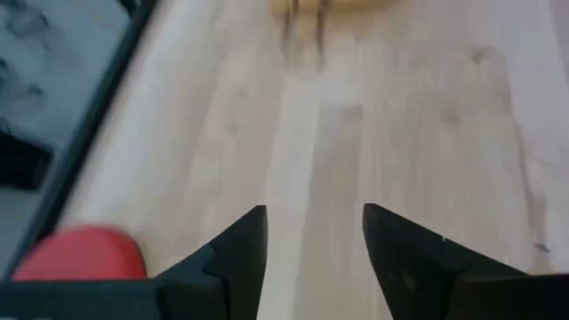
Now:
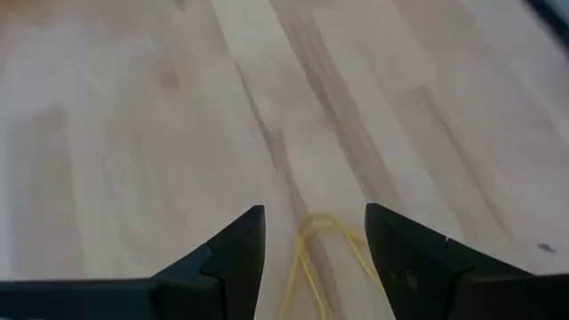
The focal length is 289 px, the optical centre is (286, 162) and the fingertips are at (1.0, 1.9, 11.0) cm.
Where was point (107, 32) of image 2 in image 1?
[408, 63]
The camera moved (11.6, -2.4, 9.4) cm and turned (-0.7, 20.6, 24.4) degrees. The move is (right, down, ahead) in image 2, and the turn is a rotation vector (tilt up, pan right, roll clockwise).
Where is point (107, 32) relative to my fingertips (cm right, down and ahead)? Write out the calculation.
Same point in image 1: (408, 63)
Lens distortion: small
Without the rotation = (408, 63) rotated by (0.7, -20.6, -24.4) degrees = (252, 46)
Shift in x = 252 - 107 = 145 px
Pixels from centre = 252 - 286 = -34 px
Depth = (focal length * move right - pixels from centre * move ahead) / shift = (289 * 11.6 - (-34) * 9.4) / 145 = (3352.4 - (-319.6)) / 145 = 3672 / 145 = 25.3 cm
Right of the camera ~ -16.0 cm
Down from the camera ~ -11.6 cm
From the fingertips = (right, down, depth) - fingertips = (-16.0, -11.6, 25.3) - (1.0, 1.9, 11.0) = (-17.0, -13.5, 14.3) cm
Between the fingers? no
